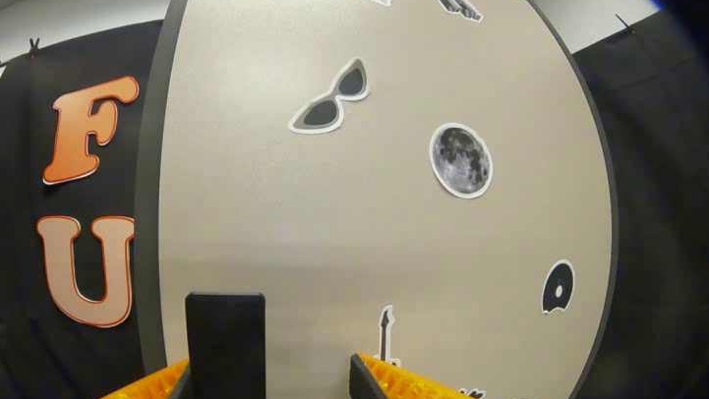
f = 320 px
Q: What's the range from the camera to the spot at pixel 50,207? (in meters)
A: 0.554 m
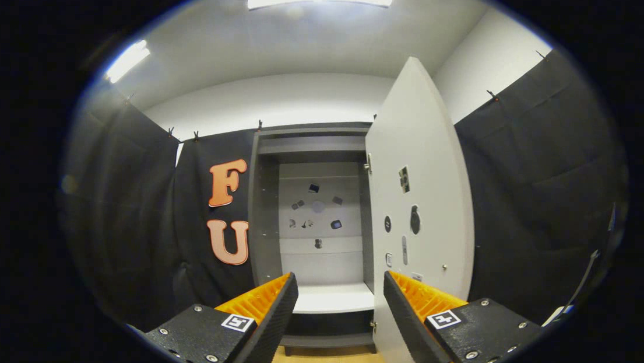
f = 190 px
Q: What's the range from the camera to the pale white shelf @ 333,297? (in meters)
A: 0.548 m
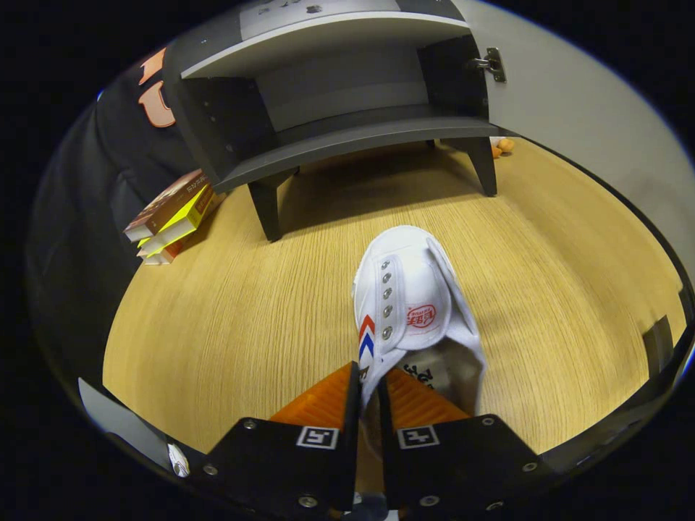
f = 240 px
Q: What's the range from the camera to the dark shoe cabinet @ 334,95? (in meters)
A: 0.420 m
